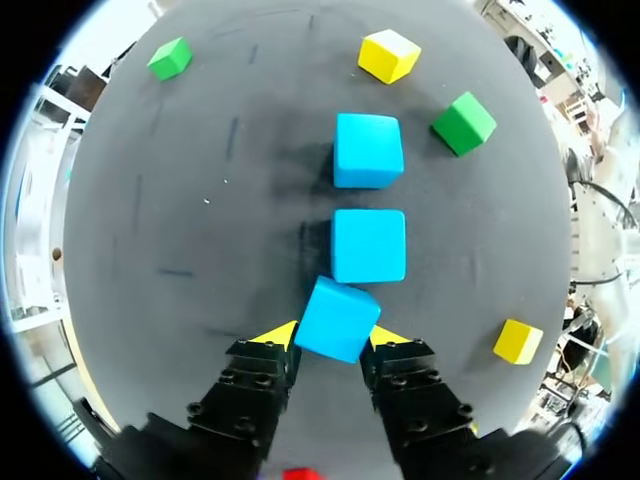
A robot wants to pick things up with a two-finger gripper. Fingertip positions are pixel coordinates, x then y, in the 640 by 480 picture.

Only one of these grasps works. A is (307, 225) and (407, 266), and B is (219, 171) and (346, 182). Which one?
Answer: A

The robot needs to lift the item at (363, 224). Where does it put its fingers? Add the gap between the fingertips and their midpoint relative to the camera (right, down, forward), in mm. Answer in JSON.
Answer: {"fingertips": [[310, 246], [407, 245]], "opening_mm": 52, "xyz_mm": [16, 1, 107]}

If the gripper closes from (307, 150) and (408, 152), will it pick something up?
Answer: Yes

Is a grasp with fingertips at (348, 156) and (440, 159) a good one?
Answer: No

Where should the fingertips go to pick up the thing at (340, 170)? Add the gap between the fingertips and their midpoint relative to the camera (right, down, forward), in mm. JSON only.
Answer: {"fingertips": [[313, 158], [405, 163]], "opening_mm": 52, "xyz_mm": [17, -46, 107]}

